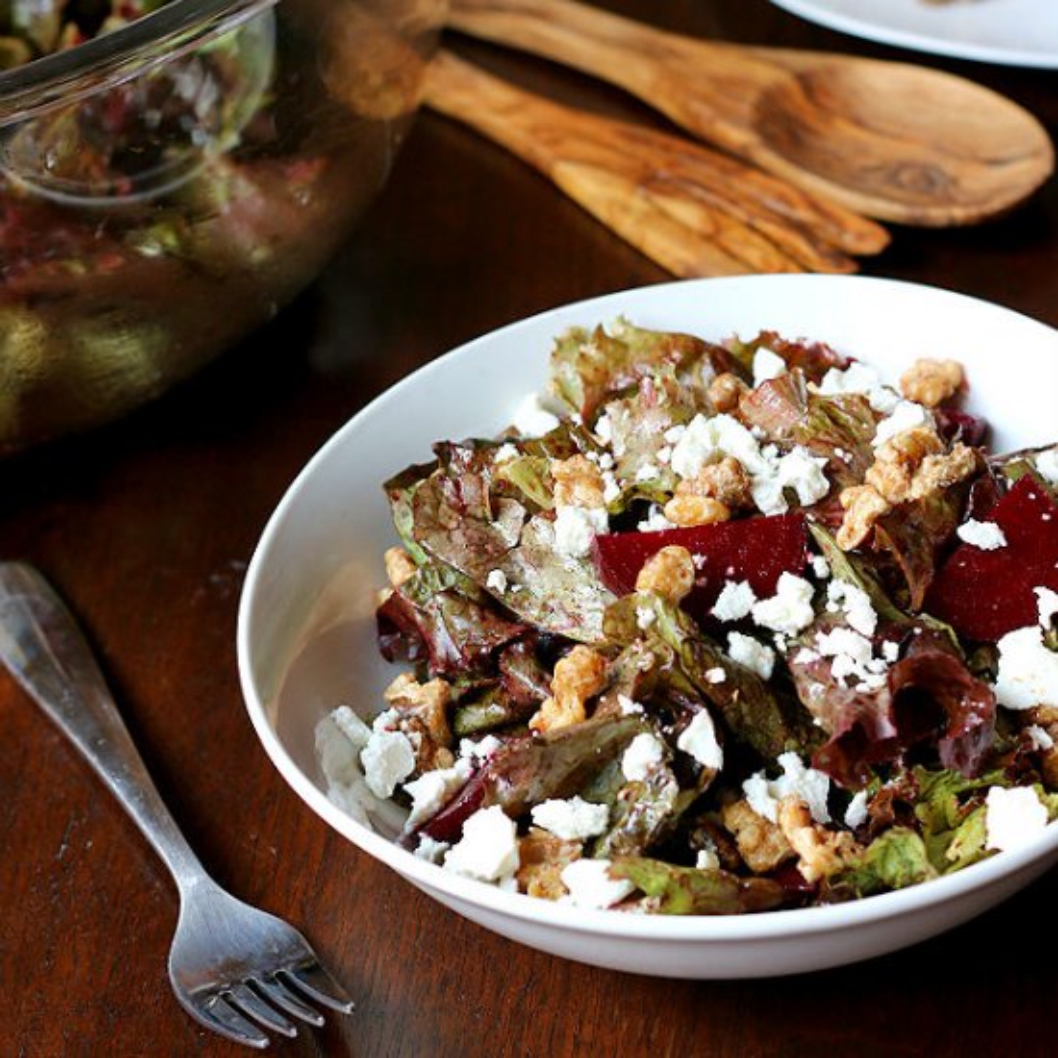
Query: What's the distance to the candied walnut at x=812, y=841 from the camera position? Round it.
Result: 49 cm
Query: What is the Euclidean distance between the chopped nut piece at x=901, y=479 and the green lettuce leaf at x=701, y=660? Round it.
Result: 6 cm
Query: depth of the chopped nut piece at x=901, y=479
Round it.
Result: 54 cm
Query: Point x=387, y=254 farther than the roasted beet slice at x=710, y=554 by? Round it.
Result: 24 cm
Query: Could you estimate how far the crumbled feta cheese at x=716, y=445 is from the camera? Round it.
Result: 56 cm
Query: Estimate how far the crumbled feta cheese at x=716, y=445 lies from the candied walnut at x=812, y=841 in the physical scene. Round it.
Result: 11 cm
